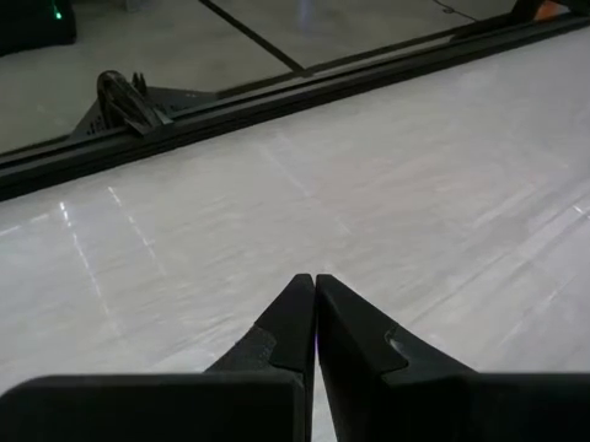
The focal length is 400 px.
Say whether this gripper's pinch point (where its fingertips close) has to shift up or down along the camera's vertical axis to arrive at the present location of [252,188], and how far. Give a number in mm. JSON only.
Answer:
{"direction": "up", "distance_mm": 43}

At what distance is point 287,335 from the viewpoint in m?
0.07

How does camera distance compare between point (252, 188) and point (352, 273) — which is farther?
point (252, 188)

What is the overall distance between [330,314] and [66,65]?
7.629ft

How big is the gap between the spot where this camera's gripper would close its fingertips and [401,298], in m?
0.13

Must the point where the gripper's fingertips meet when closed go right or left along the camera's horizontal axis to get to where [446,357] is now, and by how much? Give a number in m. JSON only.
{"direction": "right", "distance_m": 0.019}

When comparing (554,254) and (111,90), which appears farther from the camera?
(111,90)

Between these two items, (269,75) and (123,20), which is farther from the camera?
(123,20)

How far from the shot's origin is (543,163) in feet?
1.10

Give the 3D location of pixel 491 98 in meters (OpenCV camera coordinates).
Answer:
(0.193, -0.121, 0.401)

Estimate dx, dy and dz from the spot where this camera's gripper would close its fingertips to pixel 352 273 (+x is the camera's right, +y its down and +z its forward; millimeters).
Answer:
(29, 11, 129)

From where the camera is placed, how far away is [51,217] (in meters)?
0.24

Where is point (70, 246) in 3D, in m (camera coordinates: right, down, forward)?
(-0.135, 0.015, 0.232)

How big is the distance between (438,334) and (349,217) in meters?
0.09

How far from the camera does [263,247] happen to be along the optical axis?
0.24 meters

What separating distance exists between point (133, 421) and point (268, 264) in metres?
0.20

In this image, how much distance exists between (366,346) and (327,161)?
251 mm

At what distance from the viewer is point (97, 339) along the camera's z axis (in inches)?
7.65

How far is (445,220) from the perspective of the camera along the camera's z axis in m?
0.28

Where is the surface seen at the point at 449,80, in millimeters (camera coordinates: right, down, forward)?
(159, -146, 419)

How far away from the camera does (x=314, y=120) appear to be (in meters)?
0.34

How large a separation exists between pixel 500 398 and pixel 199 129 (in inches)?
11.92

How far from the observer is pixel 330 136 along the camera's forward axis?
33.1cm

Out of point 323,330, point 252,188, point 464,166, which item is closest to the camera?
point 323,330

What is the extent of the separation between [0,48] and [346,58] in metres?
1.80

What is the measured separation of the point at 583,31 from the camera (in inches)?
21.74

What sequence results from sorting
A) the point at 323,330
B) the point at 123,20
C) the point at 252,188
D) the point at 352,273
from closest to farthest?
the point at 323,330 < the point at 352,273 < the point at 252,188 < the point at 123,20
